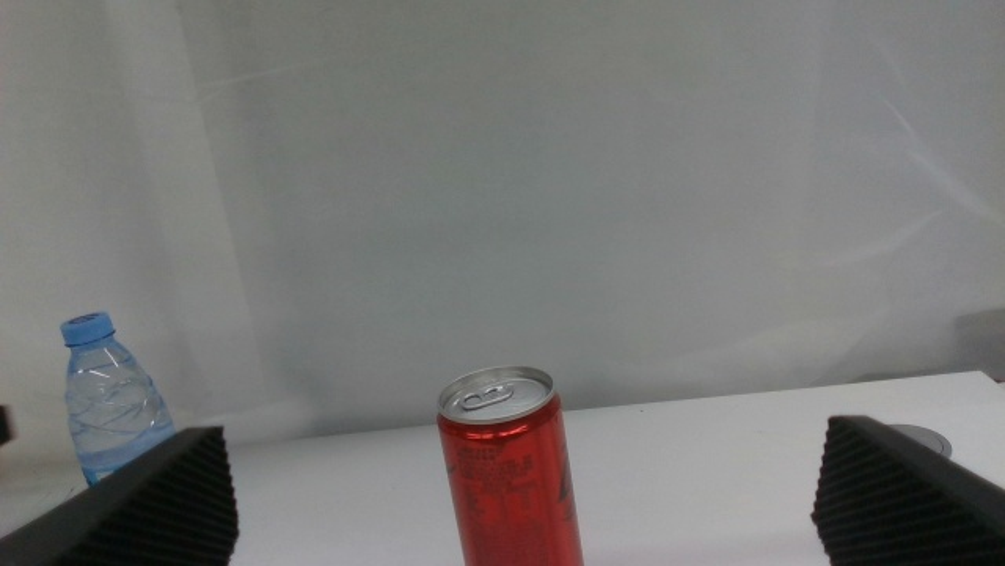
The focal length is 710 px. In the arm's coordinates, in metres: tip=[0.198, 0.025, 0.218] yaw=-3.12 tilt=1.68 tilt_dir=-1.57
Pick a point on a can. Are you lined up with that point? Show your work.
Can: pixel (509, 469)
Where the gripper would land if it went straight down: below the image
Gap right in the image ≈ -0.015 m
Gap up in the image ≈ 0.156 m
Image right, in the arm's axes = (cos(yaw), sin(yaw)) = (cos(-3.12), sin(-3.12)) = (-1.000, -0.022)
Image up, in the arm's axes = (-sin(yaw), cos(yaw)) = (0.022, -1.000)
Move = gap right * image right + gap up * image up = -0.015 * (-1.000, -0.022) + 0.156 * (0.022, -1.000) = (0.018, -0.156) m
New position = tip + move = (0.198, 0.025) + (0.018, -0.156) = (0.216, -0.131) m
Length of the move = sqrt(0.018^2 + (-0.156)^2) = 0.157 m
Lined up (within 0.02 m)? 0.157 >= 0.02, so no
